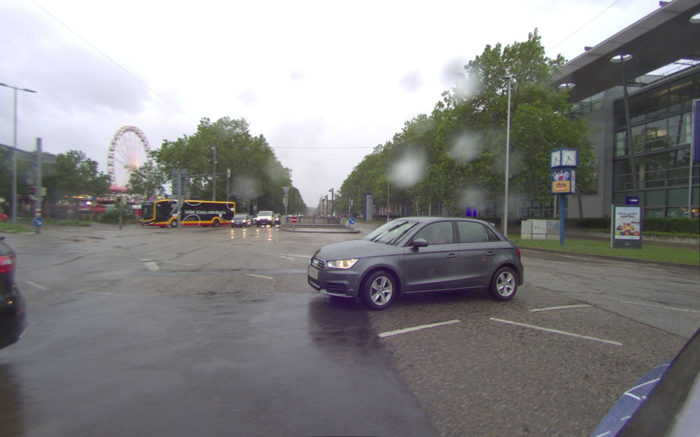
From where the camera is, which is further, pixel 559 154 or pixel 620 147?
pixel 620 147

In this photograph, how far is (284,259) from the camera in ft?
33.8

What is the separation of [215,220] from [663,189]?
5304cm

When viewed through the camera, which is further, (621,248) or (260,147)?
(260,147)

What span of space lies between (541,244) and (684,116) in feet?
111

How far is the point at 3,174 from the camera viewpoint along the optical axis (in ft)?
156

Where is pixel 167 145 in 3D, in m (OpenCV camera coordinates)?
(-27.48, -10.30, 56.09)

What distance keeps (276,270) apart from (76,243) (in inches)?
531

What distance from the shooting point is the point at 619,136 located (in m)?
46.4

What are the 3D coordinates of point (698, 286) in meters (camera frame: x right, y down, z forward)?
(8.51, 1.68, 8.71)

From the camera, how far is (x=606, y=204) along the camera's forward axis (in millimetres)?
46025

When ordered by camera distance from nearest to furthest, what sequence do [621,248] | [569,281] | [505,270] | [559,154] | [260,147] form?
[505,270] < [569,281] < [621,248] < [559,154] < [260,147]

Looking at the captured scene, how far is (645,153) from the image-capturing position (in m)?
42.7

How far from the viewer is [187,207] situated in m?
45.7

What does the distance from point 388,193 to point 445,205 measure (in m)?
24.7

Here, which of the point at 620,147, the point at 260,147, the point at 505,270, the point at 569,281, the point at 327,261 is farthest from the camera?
the point at 260,147

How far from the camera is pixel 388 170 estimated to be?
226ft

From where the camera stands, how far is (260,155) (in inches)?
2217

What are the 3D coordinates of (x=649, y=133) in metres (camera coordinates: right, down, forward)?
(35.27, -9.02, 42.03)

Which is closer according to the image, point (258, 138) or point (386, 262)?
point (386, 262)

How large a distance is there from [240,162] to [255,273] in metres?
60.3

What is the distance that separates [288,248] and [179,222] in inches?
1353

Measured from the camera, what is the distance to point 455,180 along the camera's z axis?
34985 mm
